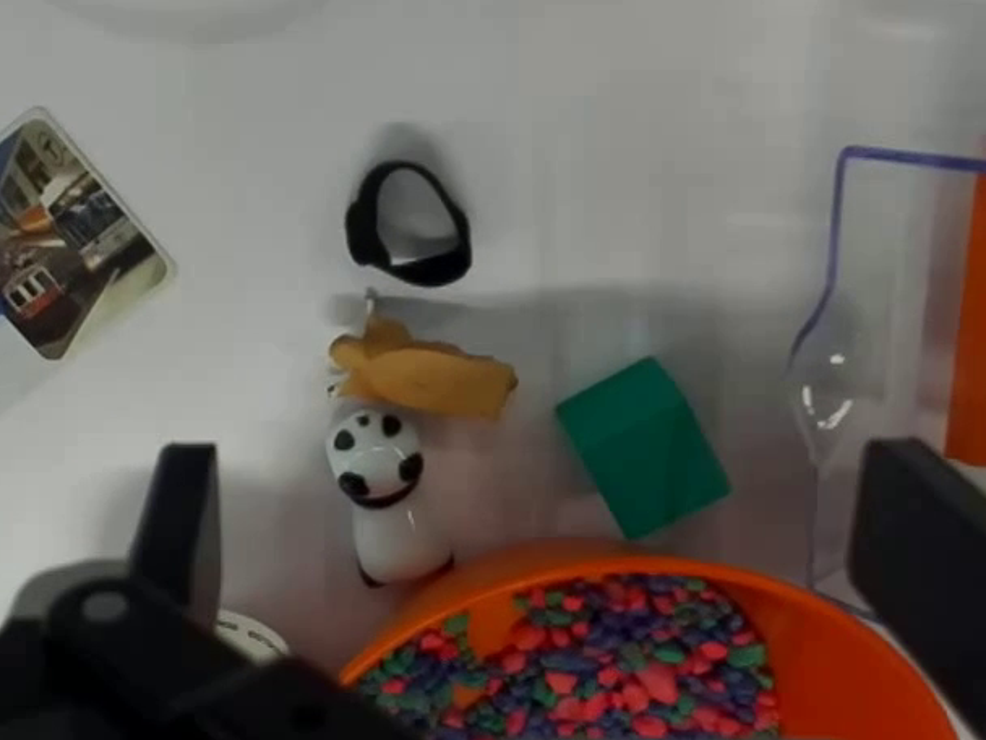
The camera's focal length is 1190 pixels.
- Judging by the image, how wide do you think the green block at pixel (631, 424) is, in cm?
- 2.9 cm
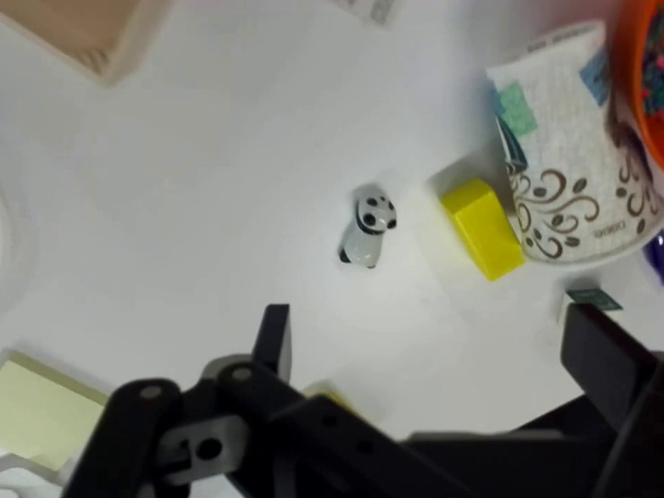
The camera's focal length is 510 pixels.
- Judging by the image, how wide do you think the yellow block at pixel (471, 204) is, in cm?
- 3.1 cm
